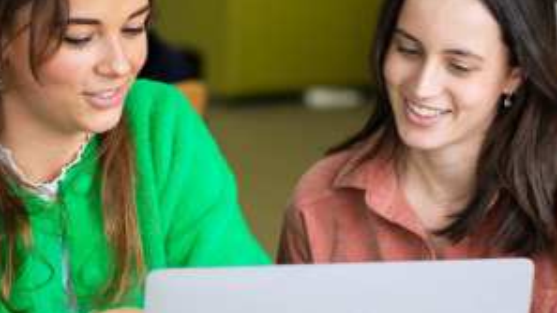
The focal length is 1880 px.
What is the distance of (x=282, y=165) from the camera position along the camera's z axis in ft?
21.7

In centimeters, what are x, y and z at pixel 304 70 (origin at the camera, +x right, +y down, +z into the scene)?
(11, -37, 801)

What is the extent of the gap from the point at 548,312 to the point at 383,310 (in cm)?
84

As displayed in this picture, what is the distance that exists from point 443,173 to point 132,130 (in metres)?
0.48

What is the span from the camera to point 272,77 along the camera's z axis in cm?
794

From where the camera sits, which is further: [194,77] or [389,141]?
[194,77]

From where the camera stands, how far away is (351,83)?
8.14m

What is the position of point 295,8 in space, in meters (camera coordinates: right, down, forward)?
(0.07, -0.63, 7.96)

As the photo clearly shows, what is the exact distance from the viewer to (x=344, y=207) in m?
2.41

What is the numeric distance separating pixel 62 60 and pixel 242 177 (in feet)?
15.0

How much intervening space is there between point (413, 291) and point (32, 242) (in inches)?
22.2

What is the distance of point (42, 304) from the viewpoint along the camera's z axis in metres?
1.95

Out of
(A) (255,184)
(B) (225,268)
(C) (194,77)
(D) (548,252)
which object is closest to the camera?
(B) (225,268)

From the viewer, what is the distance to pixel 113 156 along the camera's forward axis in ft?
6.53

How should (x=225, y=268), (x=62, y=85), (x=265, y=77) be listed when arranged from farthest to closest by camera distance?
(x=265, y=77)
(x=62, y=85)
(x=225, y=268)

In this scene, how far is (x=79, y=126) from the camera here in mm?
1869

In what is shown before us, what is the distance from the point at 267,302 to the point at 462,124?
800 millimetres

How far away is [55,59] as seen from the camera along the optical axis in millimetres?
1812

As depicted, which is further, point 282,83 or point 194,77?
point 282,83

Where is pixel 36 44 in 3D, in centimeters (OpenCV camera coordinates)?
(-23, -11, 181)

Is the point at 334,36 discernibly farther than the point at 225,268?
Yes

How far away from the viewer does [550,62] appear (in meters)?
2.28

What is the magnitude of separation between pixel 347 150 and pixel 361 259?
140 mm
